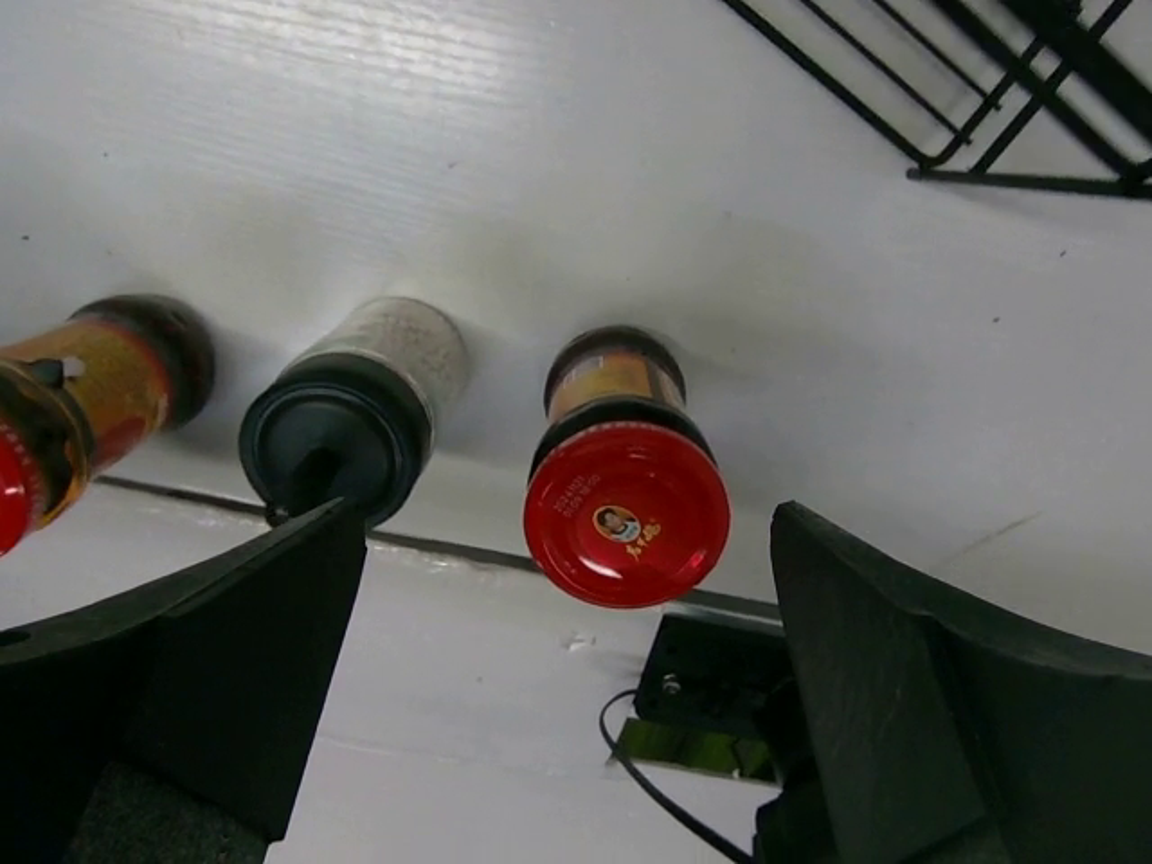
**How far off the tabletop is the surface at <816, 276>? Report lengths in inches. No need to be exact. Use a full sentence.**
The surface at <816, 276> is 0 in above the tabletop.

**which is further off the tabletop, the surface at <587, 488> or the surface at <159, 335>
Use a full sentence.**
The one that's higher is the surface at <587, 488>.

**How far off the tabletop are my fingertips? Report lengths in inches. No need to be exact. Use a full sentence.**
To bring its tips level with the tabletop, the hand must descend 8 in.

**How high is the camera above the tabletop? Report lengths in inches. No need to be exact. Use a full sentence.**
The camera is 13 in above the tabletop.

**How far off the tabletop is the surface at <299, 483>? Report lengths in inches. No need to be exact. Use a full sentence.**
The surface at <299, 483> is 5 in above the tabletop.

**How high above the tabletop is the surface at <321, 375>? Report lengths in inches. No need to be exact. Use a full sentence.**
Relative to the tabletop, the height of the surface at <321, 375> is 4 in.

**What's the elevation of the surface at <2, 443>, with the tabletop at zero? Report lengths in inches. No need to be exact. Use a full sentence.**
Measured up from the tabletop, the surface at <2, 443> is at 5 in.

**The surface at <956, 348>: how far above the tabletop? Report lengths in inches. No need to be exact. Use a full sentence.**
Measured up from the tabletop, the surface at <956, 348> is at 0 in.

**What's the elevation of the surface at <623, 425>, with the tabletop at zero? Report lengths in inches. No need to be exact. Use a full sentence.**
The surface at <623, 425> is 5 in above the tabletop.

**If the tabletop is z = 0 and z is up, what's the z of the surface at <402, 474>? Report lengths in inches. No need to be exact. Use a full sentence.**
Measured up from the tabletop, the surface at <402, 474> is at 4 in.

